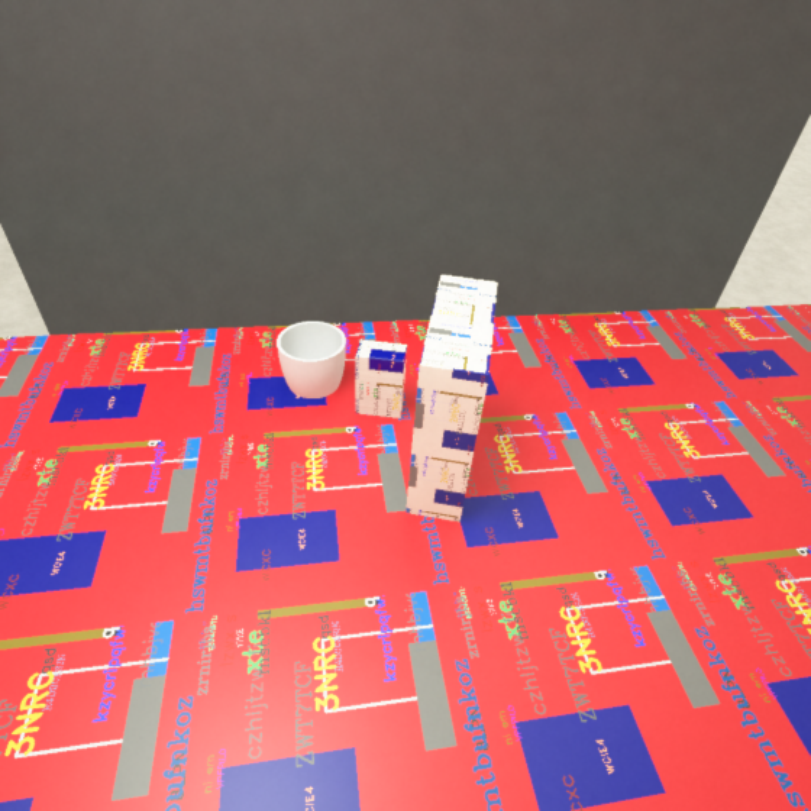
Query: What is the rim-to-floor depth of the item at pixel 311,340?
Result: About 3.9 cm.
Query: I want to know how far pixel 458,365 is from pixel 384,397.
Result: About 16.3 cm.
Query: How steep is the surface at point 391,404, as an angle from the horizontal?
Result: About 90 degrees.
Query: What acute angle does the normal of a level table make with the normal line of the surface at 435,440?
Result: About 90 degrees.
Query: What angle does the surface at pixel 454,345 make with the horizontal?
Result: About 0 degrees.
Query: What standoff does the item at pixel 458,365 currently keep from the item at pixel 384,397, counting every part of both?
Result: About 2.2 cm.
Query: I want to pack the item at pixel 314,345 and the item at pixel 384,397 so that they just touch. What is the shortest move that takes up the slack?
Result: About 1.8 cm.
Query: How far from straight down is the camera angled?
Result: About 48 degrees.
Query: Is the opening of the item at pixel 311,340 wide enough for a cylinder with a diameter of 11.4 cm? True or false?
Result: False.
